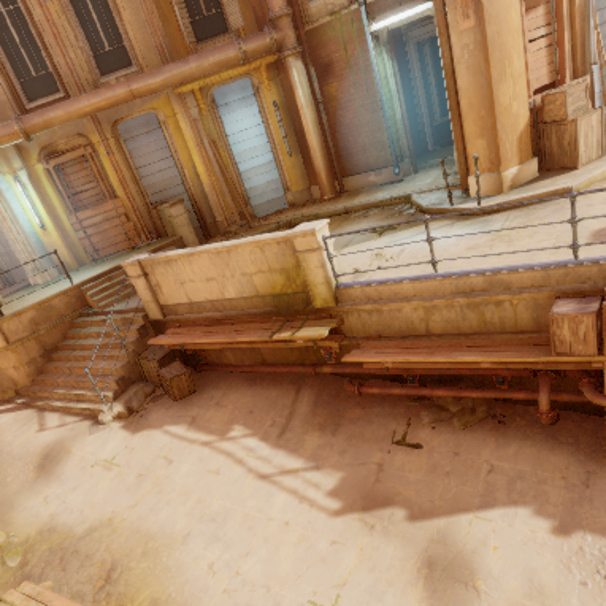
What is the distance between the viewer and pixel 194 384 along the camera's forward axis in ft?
37.5

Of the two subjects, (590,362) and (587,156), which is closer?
(590,362)

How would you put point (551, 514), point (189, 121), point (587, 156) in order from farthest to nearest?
point (189, 121)
point (587, 156)
point (551, 514)

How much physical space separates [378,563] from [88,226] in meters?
13.7

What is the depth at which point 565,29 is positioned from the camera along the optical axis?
11.7m

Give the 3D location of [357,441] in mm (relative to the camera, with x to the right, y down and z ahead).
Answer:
(1010, 2601, 9143)

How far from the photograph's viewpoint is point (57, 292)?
13725 millimetres

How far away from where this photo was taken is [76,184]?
16.1m

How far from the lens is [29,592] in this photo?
23.9 feet

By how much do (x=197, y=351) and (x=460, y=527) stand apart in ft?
23.5

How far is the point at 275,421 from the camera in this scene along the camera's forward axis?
10058 millimetres

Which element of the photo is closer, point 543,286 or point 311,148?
point 543,286

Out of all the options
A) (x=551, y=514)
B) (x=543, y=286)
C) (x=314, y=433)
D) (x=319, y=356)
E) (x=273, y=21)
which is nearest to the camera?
(x=551, y=514)

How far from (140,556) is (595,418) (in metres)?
7.70

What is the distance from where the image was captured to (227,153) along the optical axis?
16608mm

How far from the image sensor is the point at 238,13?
50.8ft

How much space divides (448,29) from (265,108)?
6.87m

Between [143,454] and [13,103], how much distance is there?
36.8ft

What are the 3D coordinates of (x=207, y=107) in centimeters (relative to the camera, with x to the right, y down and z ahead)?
(-287, -568, 1603)

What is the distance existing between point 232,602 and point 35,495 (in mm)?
5175

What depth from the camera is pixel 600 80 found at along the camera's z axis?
508 inches

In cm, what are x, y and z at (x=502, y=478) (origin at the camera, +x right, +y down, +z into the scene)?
(314, 279, 775)

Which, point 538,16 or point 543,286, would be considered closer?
point 543,286
